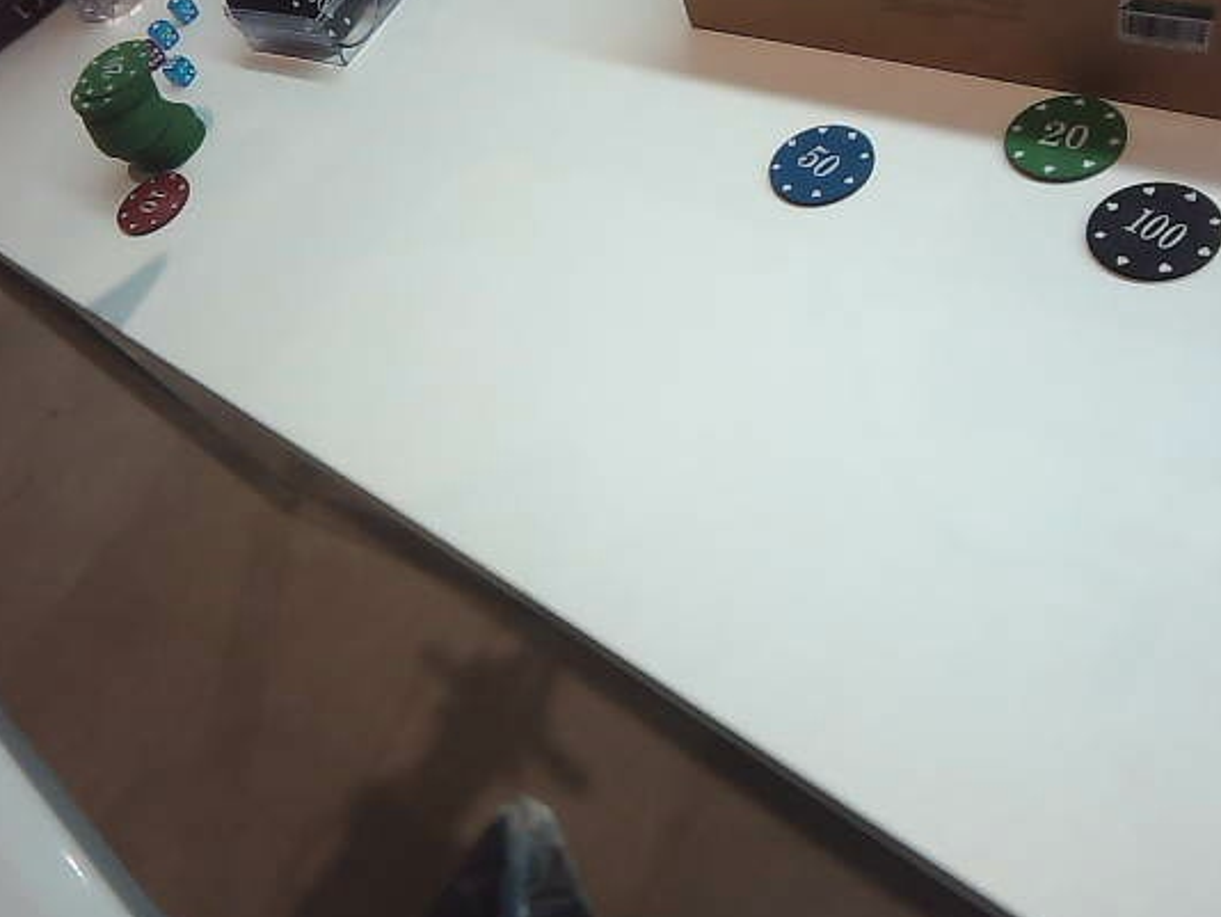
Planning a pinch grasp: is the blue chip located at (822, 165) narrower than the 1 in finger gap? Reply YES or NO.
NO
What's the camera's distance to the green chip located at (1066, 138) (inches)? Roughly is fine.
14
